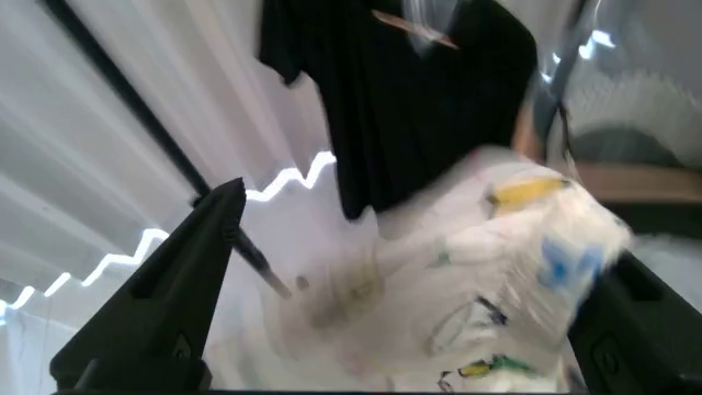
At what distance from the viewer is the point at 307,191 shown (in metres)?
1.43

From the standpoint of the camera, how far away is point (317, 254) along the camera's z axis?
127.7cm

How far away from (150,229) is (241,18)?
2.961ft

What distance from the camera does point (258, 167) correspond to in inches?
54.44

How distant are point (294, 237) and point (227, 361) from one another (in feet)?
1.52

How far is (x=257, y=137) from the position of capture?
4.190 feet

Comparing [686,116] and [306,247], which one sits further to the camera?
[306,247]

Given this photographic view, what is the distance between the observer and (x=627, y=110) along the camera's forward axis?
40.60 inches

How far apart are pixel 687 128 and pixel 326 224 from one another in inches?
42.18

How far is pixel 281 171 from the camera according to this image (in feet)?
4.84

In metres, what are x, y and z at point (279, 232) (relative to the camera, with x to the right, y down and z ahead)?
(-0.267, 0.124, 1.346)

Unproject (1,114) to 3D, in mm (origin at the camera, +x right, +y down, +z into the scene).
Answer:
(-826, -201, 830)

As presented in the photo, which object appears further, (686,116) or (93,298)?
(93,298)

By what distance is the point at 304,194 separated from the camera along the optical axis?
1.42 m

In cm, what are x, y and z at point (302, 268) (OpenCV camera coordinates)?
(-16.9, 24.5, 126.2)

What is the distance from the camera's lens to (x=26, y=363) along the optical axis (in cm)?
117.6

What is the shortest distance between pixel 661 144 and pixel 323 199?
1.07 meters

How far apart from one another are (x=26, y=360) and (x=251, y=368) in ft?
2.60

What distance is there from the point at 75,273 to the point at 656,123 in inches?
77.56

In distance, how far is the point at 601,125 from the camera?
3.598 ft
